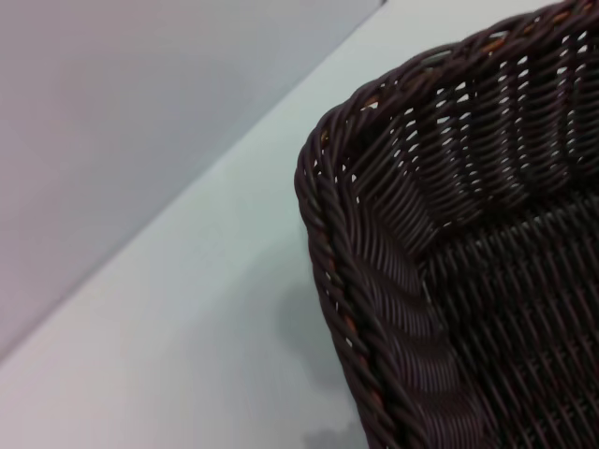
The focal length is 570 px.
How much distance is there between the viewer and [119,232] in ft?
1.44

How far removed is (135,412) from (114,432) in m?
0.02

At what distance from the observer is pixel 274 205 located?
434mm

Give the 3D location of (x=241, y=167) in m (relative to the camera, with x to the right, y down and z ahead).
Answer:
(-0.041, -0.047, 0.456)

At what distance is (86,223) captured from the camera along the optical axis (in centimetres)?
40.8

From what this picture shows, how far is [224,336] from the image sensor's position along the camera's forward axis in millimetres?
401

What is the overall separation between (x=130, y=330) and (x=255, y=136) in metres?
0.18

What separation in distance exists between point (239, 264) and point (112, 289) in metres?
0.10

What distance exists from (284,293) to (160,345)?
0.10m

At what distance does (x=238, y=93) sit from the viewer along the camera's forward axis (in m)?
0.43

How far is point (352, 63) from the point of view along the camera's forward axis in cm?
47.2

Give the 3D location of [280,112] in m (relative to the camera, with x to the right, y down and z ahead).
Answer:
(-0.011, -0.094, 0.469)

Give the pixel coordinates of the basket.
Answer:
(394,282)

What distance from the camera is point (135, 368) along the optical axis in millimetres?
408

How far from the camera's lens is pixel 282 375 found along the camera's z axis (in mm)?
380
